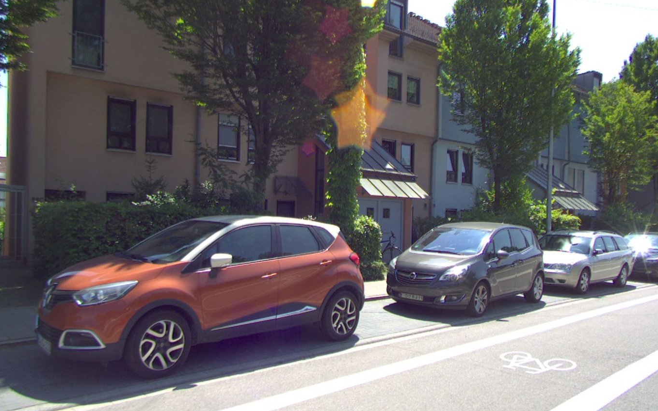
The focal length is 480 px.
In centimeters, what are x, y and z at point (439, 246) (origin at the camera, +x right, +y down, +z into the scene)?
(210, 77, 951)

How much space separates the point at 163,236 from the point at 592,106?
102 feet

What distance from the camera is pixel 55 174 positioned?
12.6 meters

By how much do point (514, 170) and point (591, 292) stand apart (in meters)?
7.95

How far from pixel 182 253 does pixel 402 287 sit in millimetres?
4775

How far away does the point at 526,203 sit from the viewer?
1872 cm

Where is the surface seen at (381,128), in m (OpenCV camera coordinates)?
(2.10, -3.05, 20.16)

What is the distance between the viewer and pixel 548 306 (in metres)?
10.1

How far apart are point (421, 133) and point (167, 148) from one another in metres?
11.2

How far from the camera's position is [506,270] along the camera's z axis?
9.12 metres

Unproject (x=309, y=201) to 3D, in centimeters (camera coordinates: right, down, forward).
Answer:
(-73, -14, 1701)

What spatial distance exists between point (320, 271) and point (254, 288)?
42.2 inches

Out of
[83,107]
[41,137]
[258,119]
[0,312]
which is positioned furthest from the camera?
[83,107]

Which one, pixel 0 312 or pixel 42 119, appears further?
pixel 42 119

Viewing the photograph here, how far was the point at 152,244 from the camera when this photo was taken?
18.1ft

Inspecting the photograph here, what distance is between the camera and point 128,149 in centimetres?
1394

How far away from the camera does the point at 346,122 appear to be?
467 inches

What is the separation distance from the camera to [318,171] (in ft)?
55.3

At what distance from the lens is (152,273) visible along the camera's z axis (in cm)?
457

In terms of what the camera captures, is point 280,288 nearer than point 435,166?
Yes

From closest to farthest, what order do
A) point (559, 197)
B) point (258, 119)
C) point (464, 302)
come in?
point (464, 302) < point (258, 119) < point (559, 197)

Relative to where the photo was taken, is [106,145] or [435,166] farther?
[435,166]

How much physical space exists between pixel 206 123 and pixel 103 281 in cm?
1165
